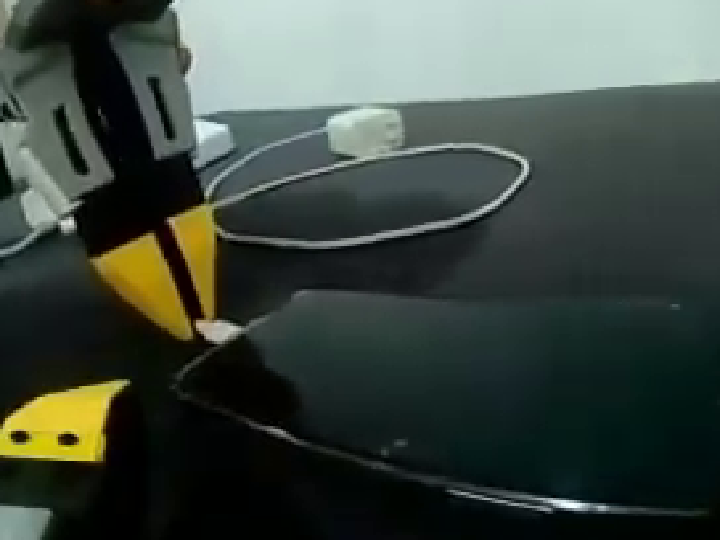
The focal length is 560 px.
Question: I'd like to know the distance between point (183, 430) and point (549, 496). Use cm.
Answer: Best guess: 8.4 cm.

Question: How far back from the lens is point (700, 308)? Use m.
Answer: I'd say 0.109 m.

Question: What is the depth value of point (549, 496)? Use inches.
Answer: Point (549, 496) sits about 3.2 in away.

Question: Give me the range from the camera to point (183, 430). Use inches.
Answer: Close to 5.0 in.

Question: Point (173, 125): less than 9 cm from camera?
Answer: no

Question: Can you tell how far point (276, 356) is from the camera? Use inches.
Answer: Close to 5.5 in.

